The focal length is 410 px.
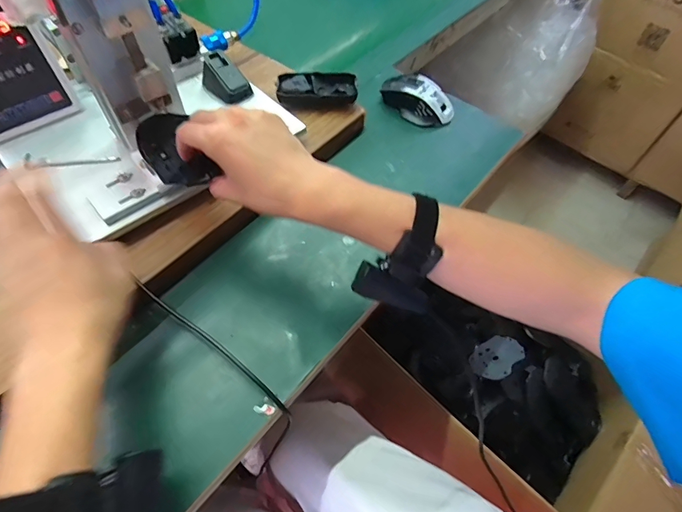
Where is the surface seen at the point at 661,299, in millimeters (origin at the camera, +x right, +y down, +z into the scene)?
(238, 32, 304)

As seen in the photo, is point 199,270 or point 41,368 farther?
point 199,270

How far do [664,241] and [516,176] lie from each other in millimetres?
629

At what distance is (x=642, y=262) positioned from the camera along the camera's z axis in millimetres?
1677

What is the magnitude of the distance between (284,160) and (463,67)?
122.3 centimetres

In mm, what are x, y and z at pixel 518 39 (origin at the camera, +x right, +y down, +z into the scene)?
(438, -532, 1004)

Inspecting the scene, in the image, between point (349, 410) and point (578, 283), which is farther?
point (349, 410)

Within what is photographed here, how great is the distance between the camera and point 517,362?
79.3 cm

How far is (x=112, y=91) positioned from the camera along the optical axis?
0.39 meters

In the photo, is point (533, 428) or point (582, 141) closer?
point (533, 428)

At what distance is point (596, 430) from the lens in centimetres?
82.5

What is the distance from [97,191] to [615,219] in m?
1.87

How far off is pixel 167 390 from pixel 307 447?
0.625 ft

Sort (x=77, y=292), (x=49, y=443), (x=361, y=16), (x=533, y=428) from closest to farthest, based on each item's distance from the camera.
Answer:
(x=49, y=443) → (x=77, y=292) → (x=533, y=428) → (x=361, y=16)

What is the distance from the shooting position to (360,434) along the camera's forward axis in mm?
542

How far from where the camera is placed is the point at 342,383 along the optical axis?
0.84 m

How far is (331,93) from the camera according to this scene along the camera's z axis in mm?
570

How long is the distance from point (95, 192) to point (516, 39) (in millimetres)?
1020

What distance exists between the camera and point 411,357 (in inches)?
30.68

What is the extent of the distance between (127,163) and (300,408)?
0.36m

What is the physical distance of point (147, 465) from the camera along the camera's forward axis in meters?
0.30

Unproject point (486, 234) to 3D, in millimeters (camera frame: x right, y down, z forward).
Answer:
(119, -18, 334)

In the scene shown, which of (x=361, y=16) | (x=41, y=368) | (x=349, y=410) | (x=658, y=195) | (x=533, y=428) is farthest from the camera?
(x=658, y=195)
